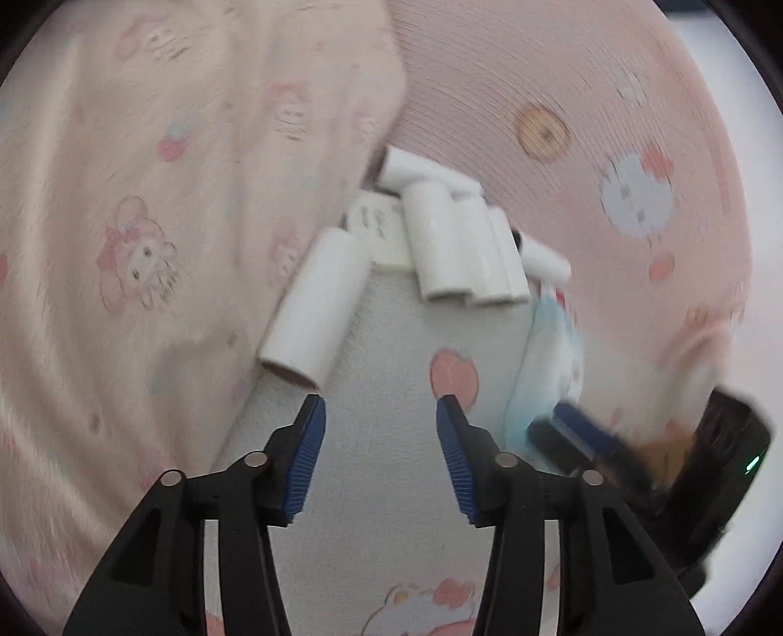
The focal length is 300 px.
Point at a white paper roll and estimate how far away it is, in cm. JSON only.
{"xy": [308, 332], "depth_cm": 17.8}
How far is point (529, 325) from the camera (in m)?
0.330
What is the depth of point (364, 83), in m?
0.194
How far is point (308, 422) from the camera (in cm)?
9.7
